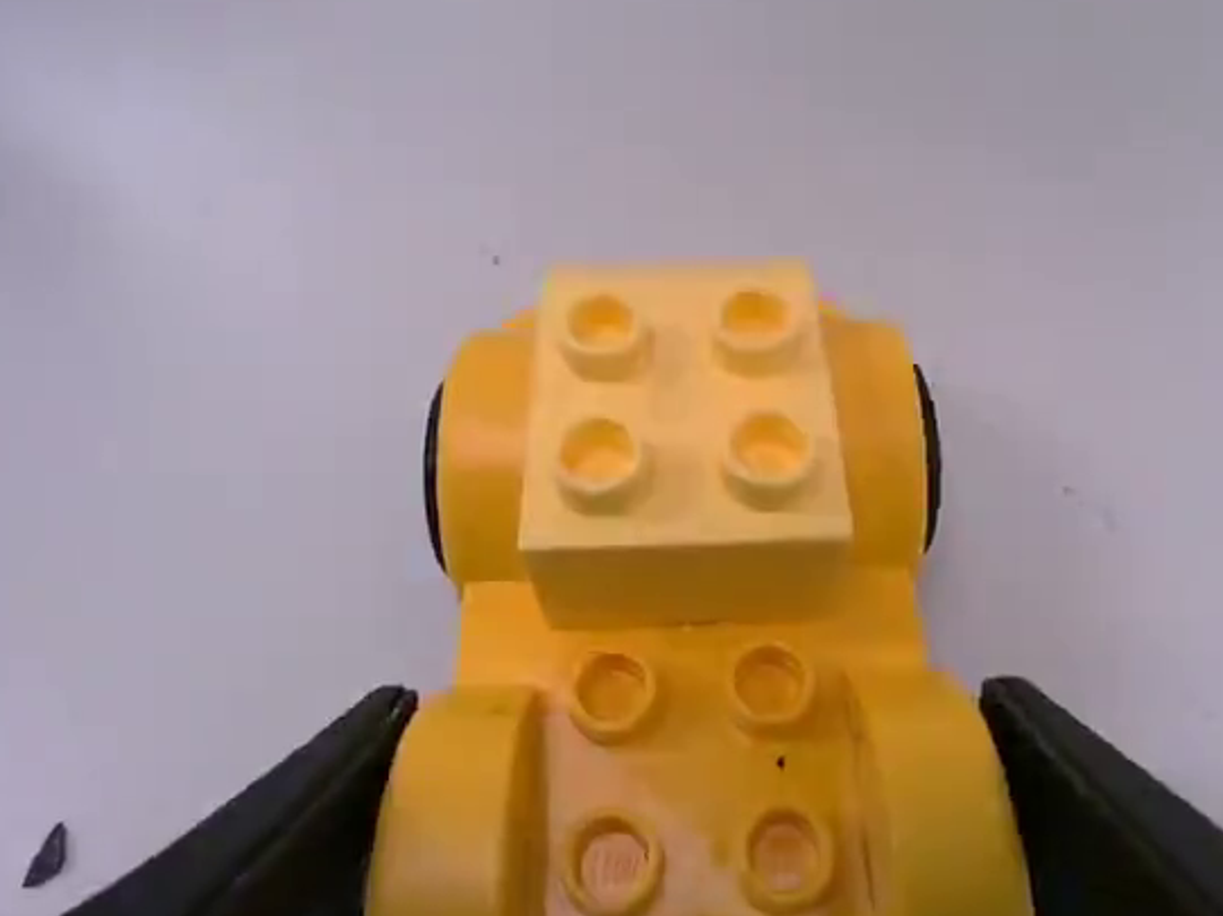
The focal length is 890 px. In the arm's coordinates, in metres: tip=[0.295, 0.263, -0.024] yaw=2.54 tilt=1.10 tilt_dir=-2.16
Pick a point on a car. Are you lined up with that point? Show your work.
Car: pixel (695, 652)
Spot straight below the gripper: (705, 735)
Offset right in the picture ≈ 0.000 m
Offset up in the picture ≈ 0.004 m
Picture right, in the arm's axes = (cos(yaw), sin(yaw)) = (cos(2.54), sin(2.54)) = (-0.824, 0.566)
Picture up, in the arm's axes = (-sin(yaw), cos(yaw)) = (-0.566, -0.824)
Move = offset right · picture right + offset up · picture up = 0.000 · (-0.824, 0.566) + 0.004 · (-0.566, -0.824) = (-0.002, -0.003) m
Goal = tip + move = (0.295, 0.263) + (-0.002, -0.003) = (0.293, 0.260) m
Length of the move = √((-0.002)² + (-0.003)²) = 0.004 m
Lined up (within 0.02 m)? 0.004 < 0.02, so yes
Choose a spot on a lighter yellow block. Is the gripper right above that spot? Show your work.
Lighter yellow block: pixel (681, 401)
Spot straight below the gripper: (705, 735)
Offset right in the picture ≈ -0.001 m
Offset up in the picture ≈ 0.023 m
Picture right, in the arm's axes = (cos(yaw), sin(yaw)) = (cos(2.54), sin(2.54)) = (-0.824, 0.566)
Picture up, in the arm's axes = (-sin(yaw), cos(yaw)) = (-0.566, -0.824)
Move = offset right · picture right + offset up · picture up = -0.001 · (-0.824, 0.566) + 0.023 · (-0.566, -0.824) = (-0.012, -0.020) m
Goal = tip + move = (0.295, 0.263) + (-0.012, -0.020) = (0.283, 0.243) m
Length of the move = √((-0.012)² + (-0.020)²) = 0.023 m
Lined up (within 0.02 m)? 0.023 ≥ 0.02, so no
